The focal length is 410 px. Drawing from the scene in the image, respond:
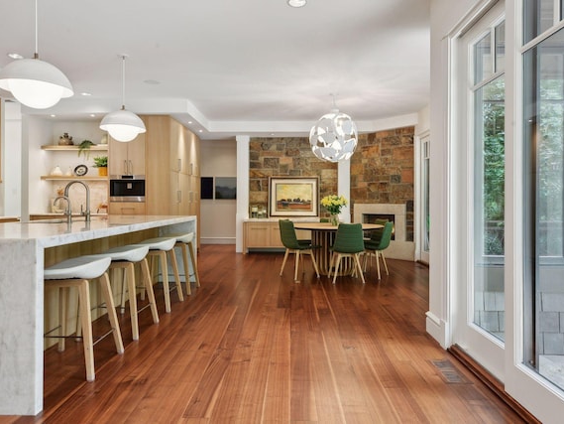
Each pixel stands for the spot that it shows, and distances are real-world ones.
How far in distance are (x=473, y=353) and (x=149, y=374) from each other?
201 centimetres

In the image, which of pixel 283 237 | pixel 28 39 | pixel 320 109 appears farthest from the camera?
pixel 320 109

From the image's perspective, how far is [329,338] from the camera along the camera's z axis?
124 inches

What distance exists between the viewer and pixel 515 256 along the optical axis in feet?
6.75

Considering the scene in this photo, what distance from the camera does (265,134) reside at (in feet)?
28.9

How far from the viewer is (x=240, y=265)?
701 centimetres

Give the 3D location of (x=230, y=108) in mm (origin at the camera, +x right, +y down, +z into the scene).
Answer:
(-916, -1832, 7343)

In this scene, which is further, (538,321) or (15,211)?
(15,211)

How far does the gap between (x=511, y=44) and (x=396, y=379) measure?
1.90m

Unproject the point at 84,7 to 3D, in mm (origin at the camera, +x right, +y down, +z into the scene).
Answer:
(-1702, -1762, 3571)

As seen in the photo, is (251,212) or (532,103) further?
(251,212)

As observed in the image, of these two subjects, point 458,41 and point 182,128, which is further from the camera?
point 182,128

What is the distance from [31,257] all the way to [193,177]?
6.87 meters

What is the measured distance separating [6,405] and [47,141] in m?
6.58

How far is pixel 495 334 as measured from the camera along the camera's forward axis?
2414 mm

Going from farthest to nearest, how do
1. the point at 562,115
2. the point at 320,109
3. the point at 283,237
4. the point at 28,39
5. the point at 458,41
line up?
the point at 320,109
the point at 283,237
the point at 28,39
the point at 458,41
the point at 562,115

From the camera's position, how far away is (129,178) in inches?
273

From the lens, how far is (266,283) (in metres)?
5.41

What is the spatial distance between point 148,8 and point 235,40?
0.96 m

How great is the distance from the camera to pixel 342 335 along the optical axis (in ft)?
10.6

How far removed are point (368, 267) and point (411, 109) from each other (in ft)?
9.59

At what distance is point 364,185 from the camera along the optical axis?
8.49 m

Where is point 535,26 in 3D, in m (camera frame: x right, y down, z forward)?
(1.19, -0.87, 1.93)
